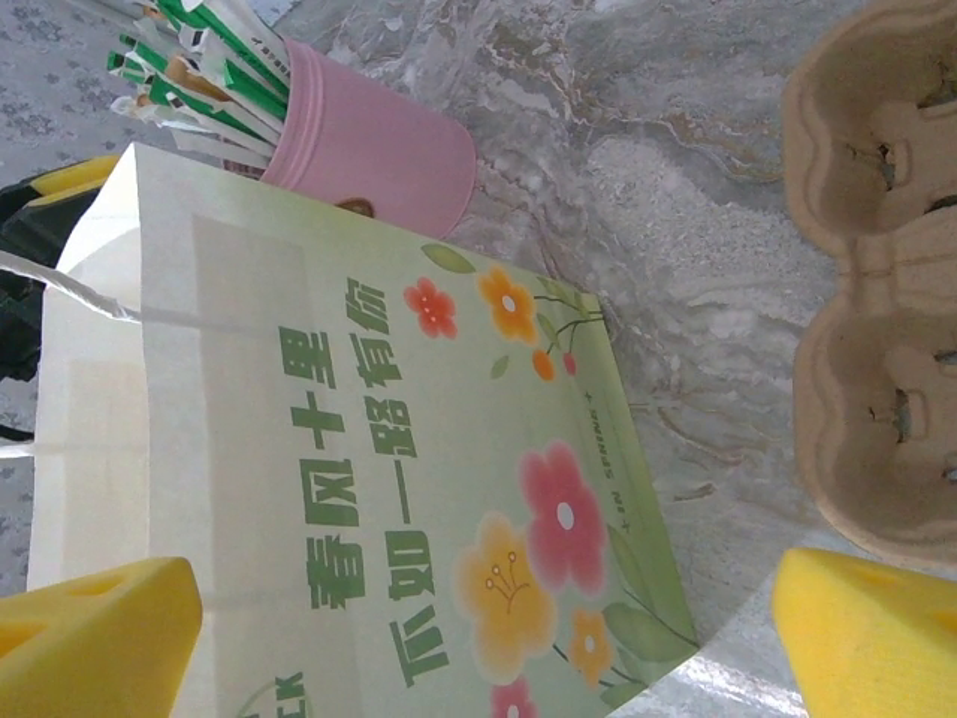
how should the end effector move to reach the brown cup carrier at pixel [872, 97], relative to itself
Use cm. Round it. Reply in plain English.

17 centimeters to the right, 7 centimeters up and 20 centimeters forward, relative to the hand.

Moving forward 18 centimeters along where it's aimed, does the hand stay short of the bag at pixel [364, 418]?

No

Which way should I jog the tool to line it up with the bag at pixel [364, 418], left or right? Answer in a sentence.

Pretty sure it's left.

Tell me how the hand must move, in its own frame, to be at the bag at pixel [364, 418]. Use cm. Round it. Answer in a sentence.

The TCP reaches the bag at pixel [364, 418] after a tool-frame translation of 4 centimeters to the left, 3 centimeters down and 10 centimeters forward.

